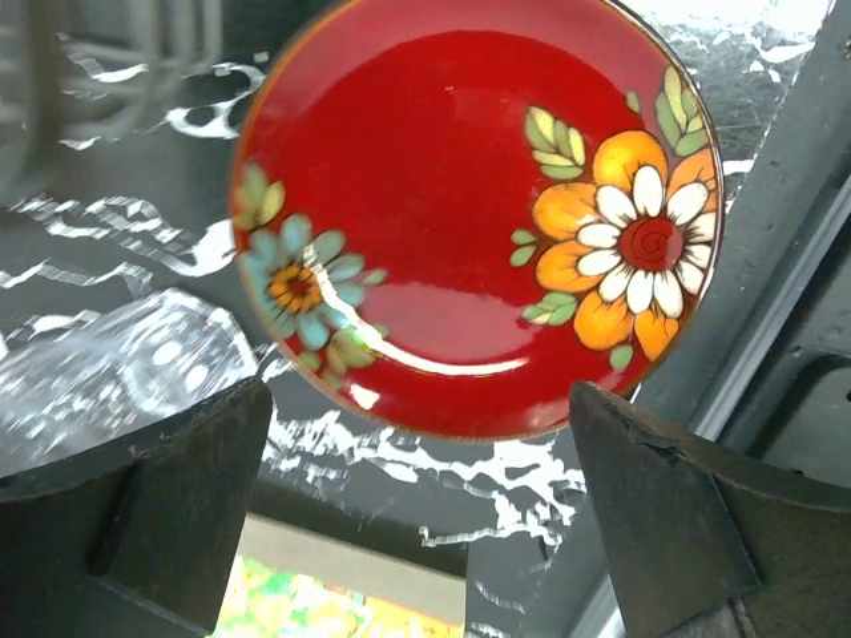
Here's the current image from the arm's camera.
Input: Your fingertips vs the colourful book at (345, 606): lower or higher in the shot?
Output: In the shot, the fingertips appear higher than the colourful book at (345, 606).
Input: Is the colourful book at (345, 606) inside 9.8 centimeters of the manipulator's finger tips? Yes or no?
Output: no
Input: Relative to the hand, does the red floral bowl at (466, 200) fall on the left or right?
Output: Should be right.
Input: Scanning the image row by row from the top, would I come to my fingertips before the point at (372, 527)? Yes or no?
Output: Yes.
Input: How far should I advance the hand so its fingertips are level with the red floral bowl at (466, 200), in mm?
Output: About 64 millimeters, forward only.
